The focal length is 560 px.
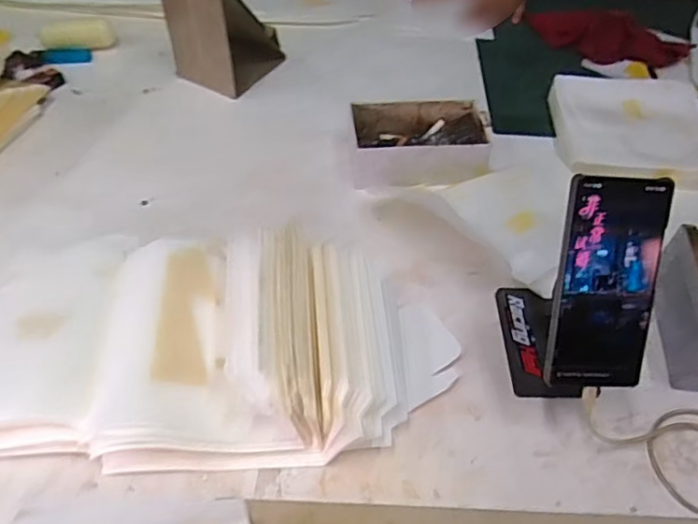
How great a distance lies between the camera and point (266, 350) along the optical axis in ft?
1.387

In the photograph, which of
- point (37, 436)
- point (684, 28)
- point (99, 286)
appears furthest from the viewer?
point (684, 28)

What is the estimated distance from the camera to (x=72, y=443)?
1.442ft

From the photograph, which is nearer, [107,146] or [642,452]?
[642,452]

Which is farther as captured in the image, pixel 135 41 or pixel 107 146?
pixel 135 41

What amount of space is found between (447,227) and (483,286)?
0.281 feet

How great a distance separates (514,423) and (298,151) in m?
0.424

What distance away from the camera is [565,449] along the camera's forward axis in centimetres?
46.6

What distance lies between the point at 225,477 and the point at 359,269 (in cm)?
20.4

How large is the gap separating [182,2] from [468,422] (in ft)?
2.019

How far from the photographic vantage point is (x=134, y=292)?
0.512m

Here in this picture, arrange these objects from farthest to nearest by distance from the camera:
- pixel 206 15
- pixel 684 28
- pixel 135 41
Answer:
pixel 684 28, pixel 135 41, pixel 206 15

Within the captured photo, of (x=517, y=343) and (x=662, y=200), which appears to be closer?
(x=662, y=200)

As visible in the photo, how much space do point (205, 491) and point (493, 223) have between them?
396 mm

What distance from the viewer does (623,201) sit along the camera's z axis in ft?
1.307

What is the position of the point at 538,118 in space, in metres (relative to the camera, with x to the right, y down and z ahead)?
(0.279, -0.210, 0.806)

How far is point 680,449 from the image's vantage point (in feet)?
1.538

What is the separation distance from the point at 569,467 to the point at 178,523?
322 mm

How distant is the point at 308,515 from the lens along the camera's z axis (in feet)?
1.406

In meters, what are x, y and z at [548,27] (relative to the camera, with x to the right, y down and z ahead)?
(0.336, -0.395, 0.926)

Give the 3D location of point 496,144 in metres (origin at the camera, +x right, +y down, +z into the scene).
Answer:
(0.199, -0.158, 0.742)

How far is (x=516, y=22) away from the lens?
3.239 ft

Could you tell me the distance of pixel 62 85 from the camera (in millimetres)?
804
